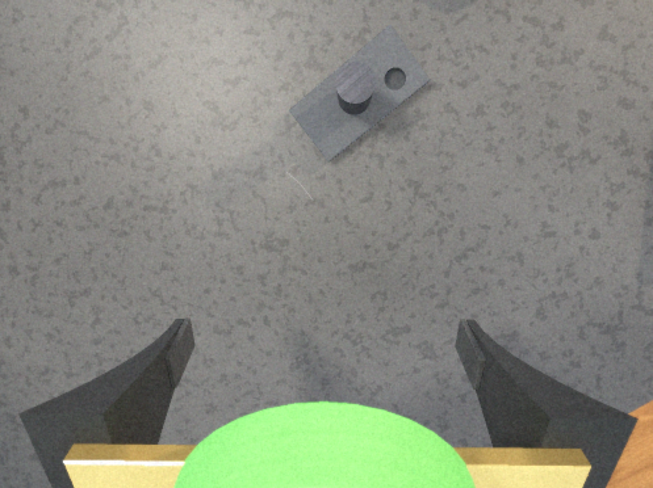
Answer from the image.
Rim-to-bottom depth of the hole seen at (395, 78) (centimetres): 0.6 cm
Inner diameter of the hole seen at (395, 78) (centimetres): 1.1 cm
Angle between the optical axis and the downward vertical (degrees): 10°
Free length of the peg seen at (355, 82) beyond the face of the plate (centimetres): 3.9 cm
